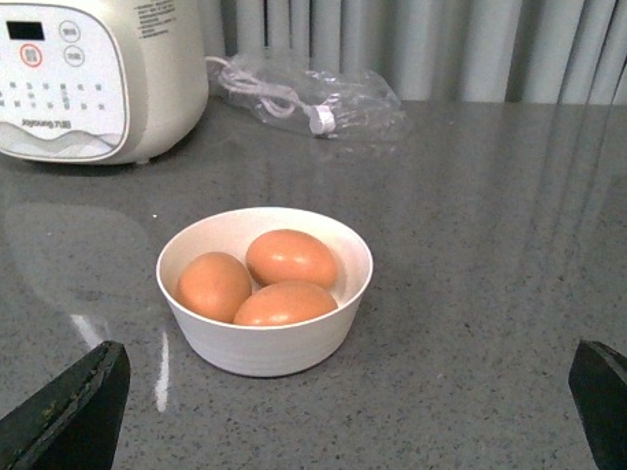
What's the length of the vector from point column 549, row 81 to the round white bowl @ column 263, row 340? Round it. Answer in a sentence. I get 62 cm.
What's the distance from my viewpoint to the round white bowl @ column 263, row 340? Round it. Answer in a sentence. That's 26 cm.
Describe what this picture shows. A white bowl holding three brown eggs sits on a dark speckled surface between two black gripper fingers, with a white appliance and a clear plastic bag holding a white cord behind it.
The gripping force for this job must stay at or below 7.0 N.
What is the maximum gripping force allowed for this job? 7.0 N
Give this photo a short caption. Three brown eggs in a white bowl
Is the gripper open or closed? Open
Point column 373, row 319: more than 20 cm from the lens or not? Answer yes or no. yes
